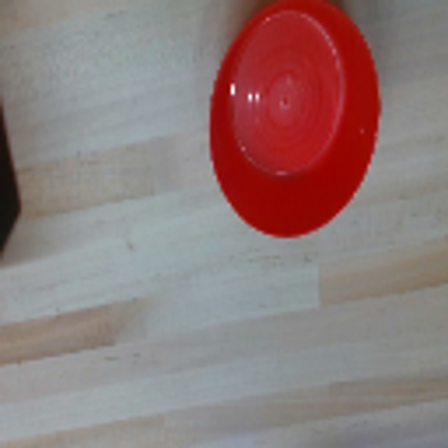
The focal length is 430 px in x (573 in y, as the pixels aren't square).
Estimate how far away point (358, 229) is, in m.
0.362
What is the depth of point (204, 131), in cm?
32.2
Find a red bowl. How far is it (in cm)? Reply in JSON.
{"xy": [295, 117], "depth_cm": 32.1}
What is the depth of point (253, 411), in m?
0.427
